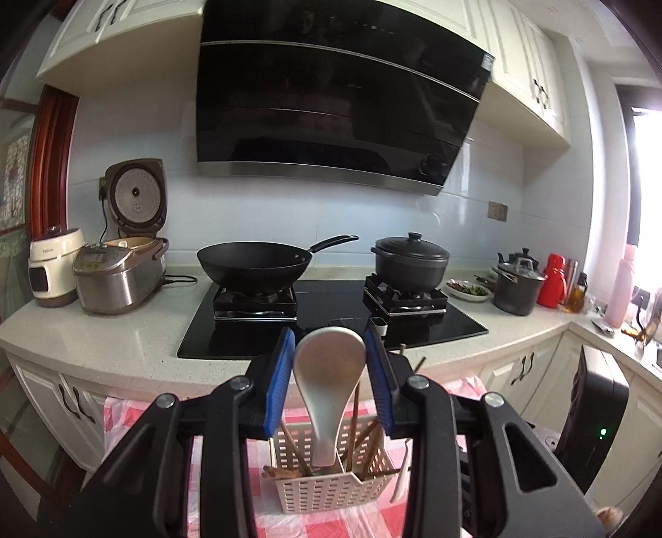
> I need to know which is nearer the camera, the white slotted basket at (331,479) or the spot at (211,106).
That would be the white slotted basket at (331,479).
> the camera and the white spoon at (329,372) more than 6 centimetres apart?
yes
> Guess how far the lidded black pot at (410,258) is from the lens. Roughly is fine.
The depth is 67 centimetres.
> What's the depth to the speckled countertop at (124,331)? Roughly is fine.
It's roughly 47 centimetres from the lens.
> Camera distance of the black range hood at (331,103)? Roughly is fine.
Close to 63 centimetres.
> Estimate how far from the lens the open rice cooker at (120,273) is. Roughly is fine.
About 50 centimetres.
> Need to know the nearer one: the spot at (519,185) or the spot at (258,161).
The spot at (258,161), by the look of it.
